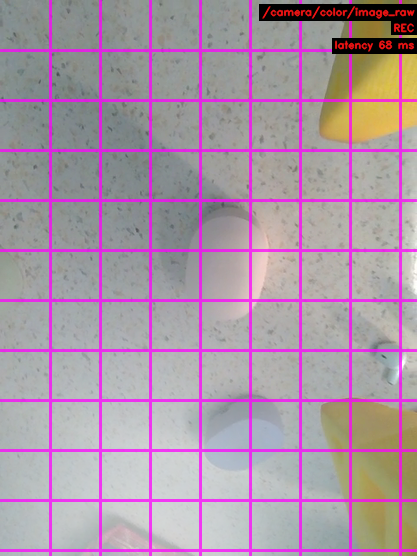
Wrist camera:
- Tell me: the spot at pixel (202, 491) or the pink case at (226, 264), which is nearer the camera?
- The closer one is the pink case at (226, 264).
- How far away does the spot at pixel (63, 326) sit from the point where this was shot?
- I'd estimate 0.227 m.
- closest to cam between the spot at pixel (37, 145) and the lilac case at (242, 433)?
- Looks like the spot at pixel (37, 145).
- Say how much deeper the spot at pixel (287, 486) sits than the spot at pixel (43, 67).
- Roughly 0.118 m.
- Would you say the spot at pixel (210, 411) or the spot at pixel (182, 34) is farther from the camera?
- the spot at pixel (210, 411)
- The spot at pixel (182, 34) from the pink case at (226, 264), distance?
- Looks like 0.106 m.
